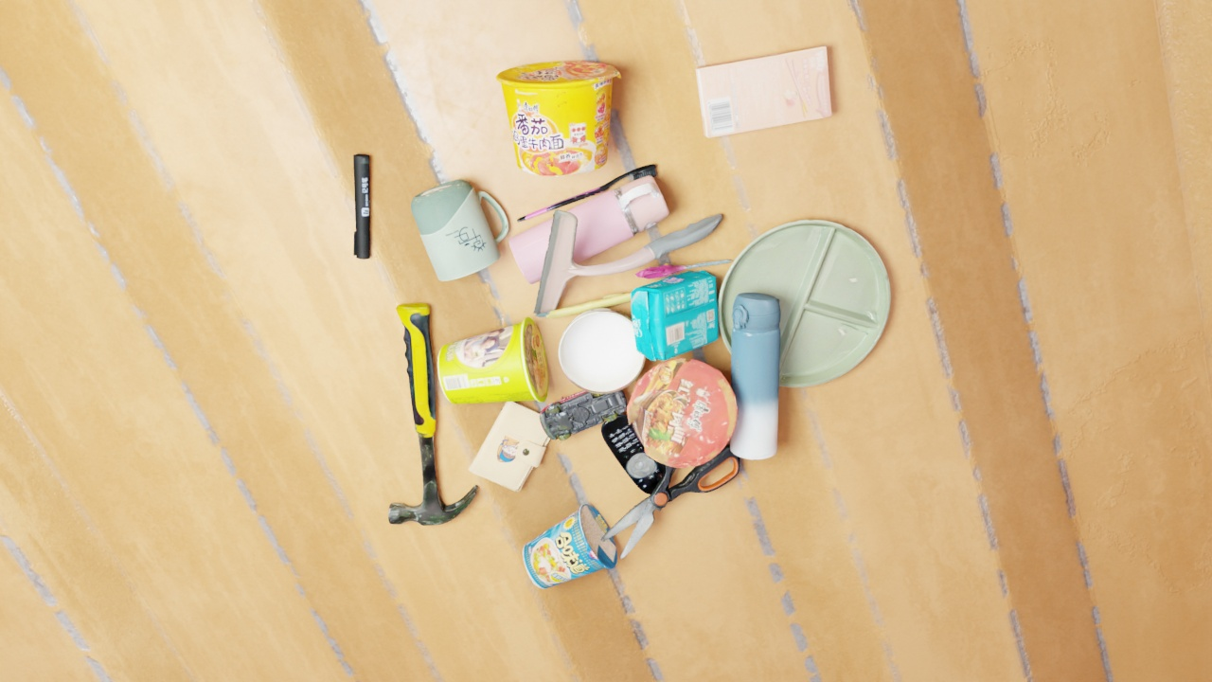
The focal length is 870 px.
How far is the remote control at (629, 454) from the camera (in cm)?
121.5
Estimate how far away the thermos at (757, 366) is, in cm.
113.2
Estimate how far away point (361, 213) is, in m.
1.09
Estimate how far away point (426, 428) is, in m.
1.17
